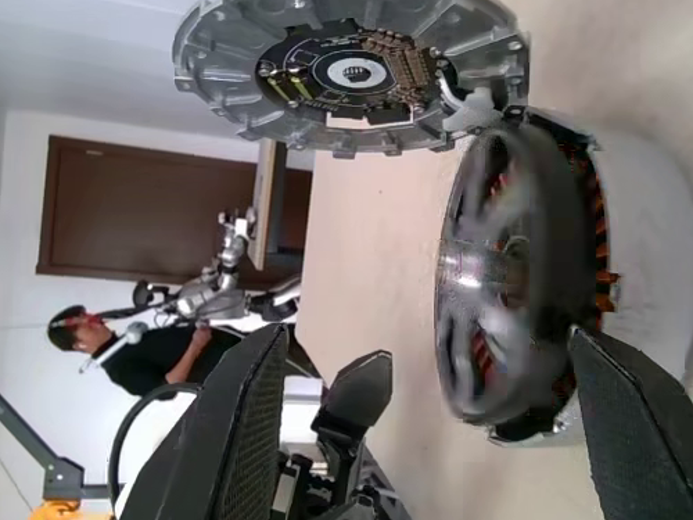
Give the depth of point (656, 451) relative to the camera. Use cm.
Approximately 7 centimeters.
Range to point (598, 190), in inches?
Roughly 5 inches.
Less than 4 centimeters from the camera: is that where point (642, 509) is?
no
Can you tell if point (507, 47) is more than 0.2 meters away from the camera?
no
